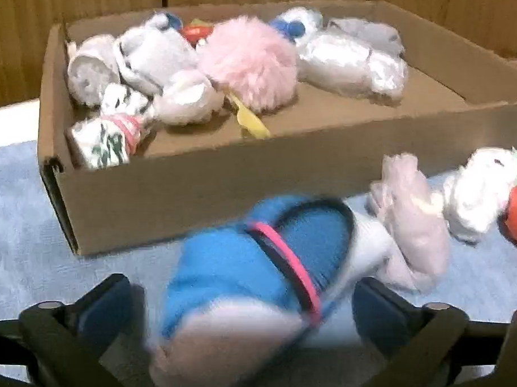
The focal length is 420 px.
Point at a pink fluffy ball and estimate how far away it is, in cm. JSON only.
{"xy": [248, 64], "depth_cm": 23.4}
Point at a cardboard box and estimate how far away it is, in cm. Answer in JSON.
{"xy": [248, 171], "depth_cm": 16.4}
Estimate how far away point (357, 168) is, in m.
0.186
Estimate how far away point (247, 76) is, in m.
0.234
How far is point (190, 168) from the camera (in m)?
0.152
